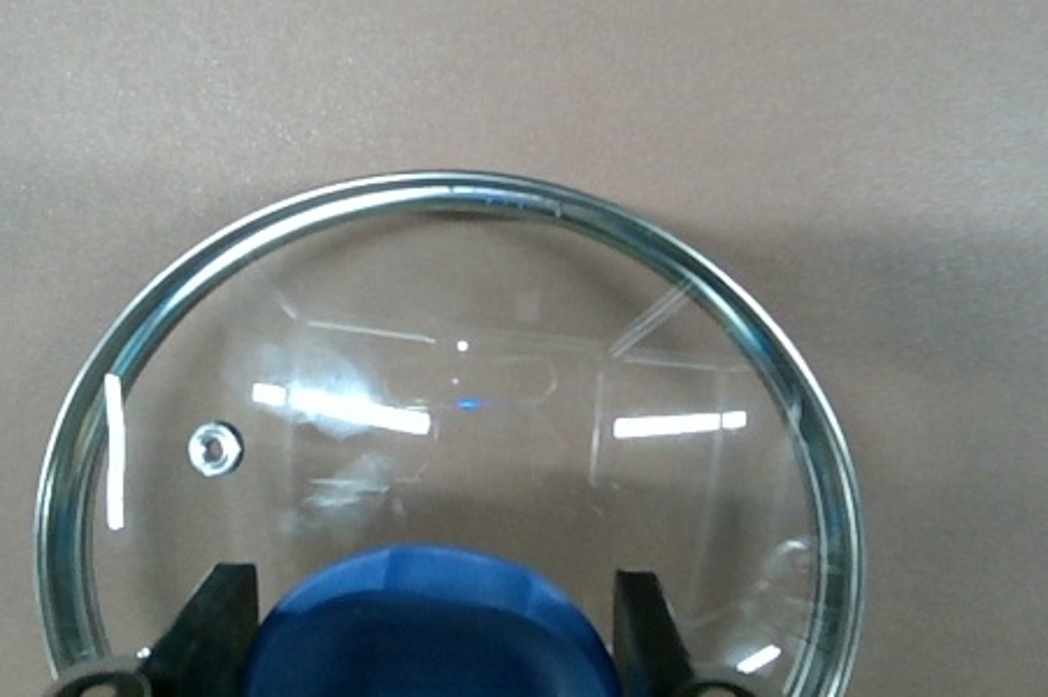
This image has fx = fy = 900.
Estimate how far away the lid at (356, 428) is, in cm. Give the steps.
True span ≈ 16.8 cm
Endpoints: (66, 406), (849, 466)
Span in pixels = √((849 - 66)² + (466 - 406)²) = 785 px
Depth = focal length · true span / span in pixels = 900 · 16.8 / 785 = 19.3 cm
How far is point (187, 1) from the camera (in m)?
0.202
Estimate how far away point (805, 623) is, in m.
0.199
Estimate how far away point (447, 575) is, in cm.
14.1
